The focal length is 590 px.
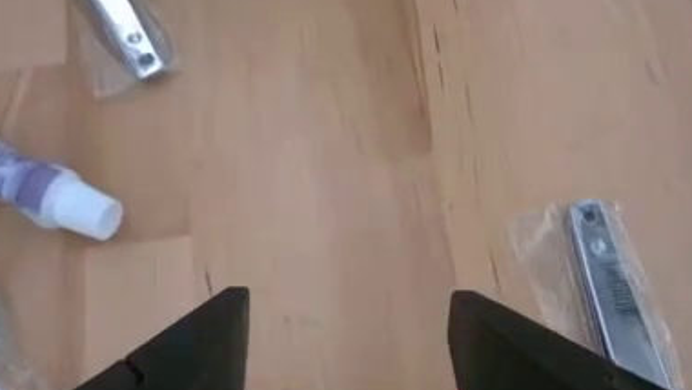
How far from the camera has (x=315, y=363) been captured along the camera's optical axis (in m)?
0.198

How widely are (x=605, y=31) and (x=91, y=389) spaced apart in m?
0.231

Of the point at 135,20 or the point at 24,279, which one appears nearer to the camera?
the point at 24,279

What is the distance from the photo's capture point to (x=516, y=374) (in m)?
0.081

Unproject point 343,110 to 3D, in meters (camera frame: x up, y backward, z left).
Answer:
(0.032, -0.226, 0.002)

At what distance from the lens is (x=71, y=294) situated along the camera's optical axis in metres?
0.204

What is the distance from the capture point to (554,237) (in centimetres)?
21.2

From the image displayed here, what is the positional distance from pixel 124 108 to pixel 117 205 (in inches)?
1.77

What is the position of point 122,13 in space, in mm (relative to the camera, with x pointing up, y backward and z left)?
(71, -227, 88)

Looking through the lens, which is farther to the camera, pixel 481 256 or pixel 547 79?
pixel 547 79

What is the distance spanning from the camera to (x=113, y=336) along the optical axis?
0.656 ft

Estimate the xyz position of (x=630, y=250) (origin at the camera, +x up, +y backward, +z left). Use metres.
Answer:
(-0.019, -0.210, -0.098)

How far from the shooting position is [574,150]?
222 millimetres

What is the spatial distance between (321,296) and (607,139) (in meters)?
0.119

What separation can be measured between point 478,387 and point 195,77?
0.176 metres

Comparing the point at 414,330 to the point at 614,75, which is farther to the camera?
the point at 614,75

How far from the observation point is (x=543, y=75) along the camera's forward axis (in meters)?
0.231

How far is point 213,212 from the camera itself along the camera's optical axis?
0.701 ft

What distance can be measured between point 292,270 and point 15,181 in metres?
0.099

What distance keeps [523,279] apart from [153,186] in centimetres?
13.7

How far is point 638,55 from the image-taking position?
23.4 centimetres
